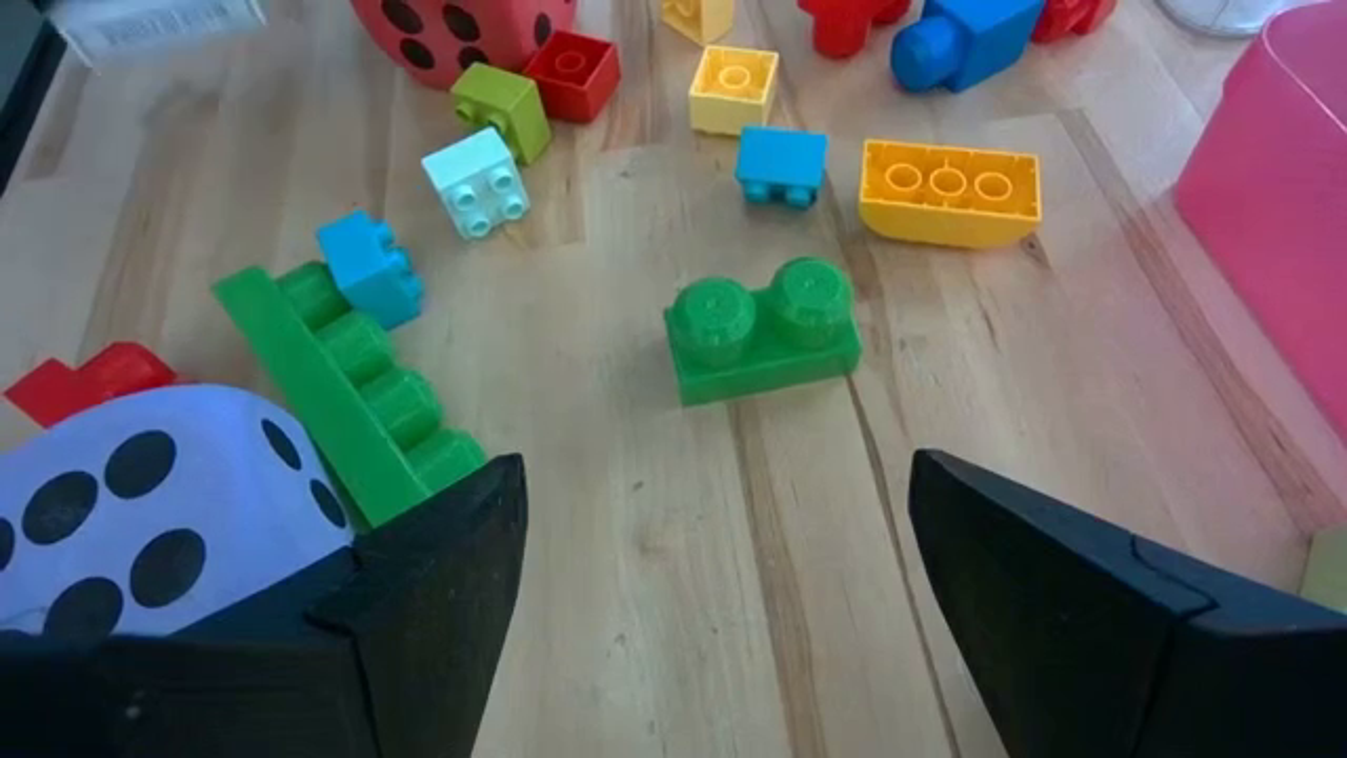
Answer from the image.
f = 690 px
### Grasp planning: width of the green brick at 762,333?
3.5cm

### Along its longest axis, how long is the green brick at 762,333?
6.0cm

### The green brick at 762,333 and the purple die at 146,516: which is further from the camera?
the green brick

